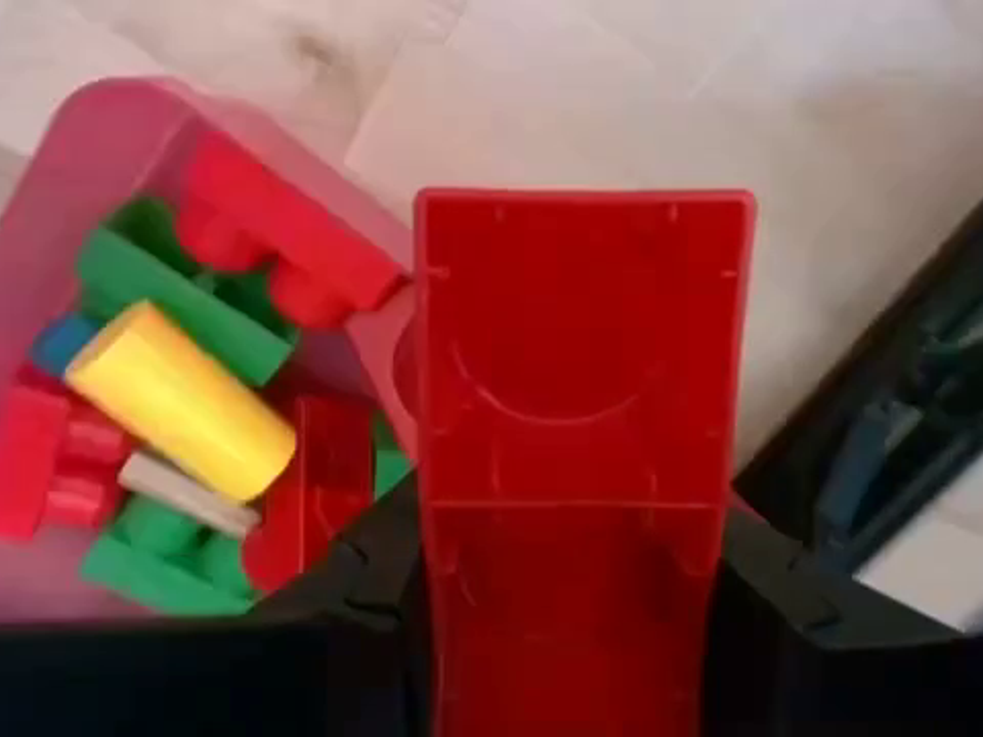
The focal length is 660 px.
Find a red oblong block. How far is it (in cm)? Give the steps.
Location: (584, 389)
Edges: (419, 462), (729, 464)
Size in the image = sqrt((729 - 419)^2 + (464 - 462)^2) = 310 px
Real size: about 3.3 cm
Depth = focal length * real size / size in the image = 660 * 3.3 / 310 = 7.0 cm
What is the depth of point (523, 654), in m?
0.079
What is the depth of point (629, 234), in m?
0.062
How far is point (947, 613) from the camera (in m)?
0.335
